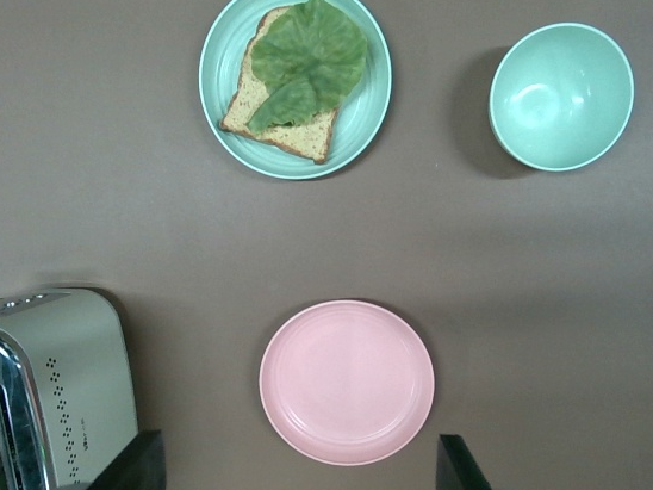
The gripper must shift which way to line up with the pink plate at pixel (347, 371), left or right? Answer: Right.
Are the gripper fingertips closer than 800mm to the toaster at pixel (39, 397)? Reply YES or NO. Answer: YES.
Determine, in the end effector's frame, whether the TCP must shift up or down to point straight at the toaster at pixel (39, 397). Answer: Down.
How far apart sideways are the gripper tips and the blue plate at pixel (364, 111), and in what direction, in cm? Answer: Right: 4.4cm.
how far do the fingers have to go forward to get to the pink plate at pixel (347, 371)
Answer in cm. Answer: 37.4cm.
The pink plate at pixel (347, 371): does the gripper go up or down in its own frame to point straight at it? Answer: Down.
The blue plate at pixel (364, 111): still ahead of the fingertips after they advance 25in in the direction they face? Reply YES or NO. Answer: NO.
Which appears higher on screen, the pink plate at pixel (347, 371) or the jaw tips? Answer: The pink plate at pixel (347, 371).
